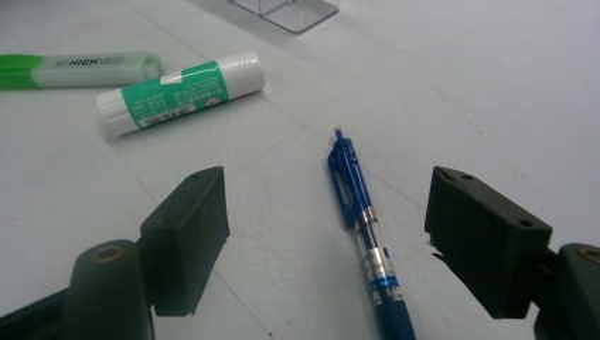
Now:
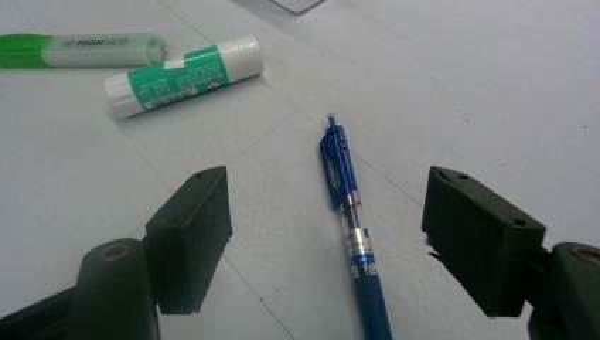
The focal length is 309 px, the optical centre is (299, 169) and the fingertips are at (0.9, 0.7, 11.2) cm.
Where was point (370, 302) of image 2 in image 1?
[396, 330]
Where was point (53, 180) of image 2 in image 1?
[34, 204]
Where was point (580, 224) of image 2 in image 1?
out of view
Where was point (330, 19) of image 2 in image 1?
[330, 37]
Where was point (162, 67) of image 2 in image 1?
[158, 82]
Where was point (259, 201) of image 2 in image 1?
[264, 222]
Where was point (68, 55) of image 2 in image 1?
[59, 75]
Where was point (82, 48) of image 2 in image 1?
[74, 68]
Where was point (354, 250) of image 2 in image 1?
[374, 272]
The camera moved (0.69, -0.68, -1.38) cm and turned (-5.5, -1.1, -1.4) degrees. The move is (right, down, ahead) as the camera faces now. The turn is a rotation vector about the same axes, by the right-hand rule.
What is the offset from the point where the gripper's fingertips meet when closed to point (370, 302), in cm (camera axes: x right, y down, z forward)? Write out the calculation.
Match in image 1: (396, 330)
Lens distortion: small
Corrected for the turn = (396, 330) rotated by (5.5, 1.1, 1.4) degrees = (395, 297)
Disparity in x = 395 - 370 = 25 px
Pixels from centre = 395 - 299 = 96 px
Depth = (focal length * move right - pixels from centre * move ahead) / disparity = (309 * 0.69 - 96 * (-1.38)) / 25 = (213.21 - (-132.48)) / 25 = 345.69 / 25 = 13.8 cm
Right of the camera = (x - centre x) * depth / focal length = (370 - 299) * 13.8 / 309 = 3.2 cm
Down from the camera = (y - centre y) * depth / focal length = (302 - 169) * 13.8 / 309 = 5.9 cm
Offset = (right, down, depth) - fingertips = (3.2, 5.9, 13.8) - (0.9, 0.7, 11.2) = (2.3, 5.2, 2.6) cm
Would closing now pinch that exact spot? no
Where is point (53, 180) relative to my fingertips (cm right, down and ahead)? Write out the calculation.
Match in image 1: (34, 204)
Lens distortion: small, but there's too little parallax to triangulate reliably
Depth by eye: about 17.6 cm
Right of the camera: about -14.2 cm
Down from the camera: about 0.6 cm
Offset = (right, down, depth) - fingertips = (-14.2, 0.6, 17.6) - (0.9, 0.7, 11.2) = (-15.1, -0.1, 6.4) cm
Would closing now pinch that exact spot? no
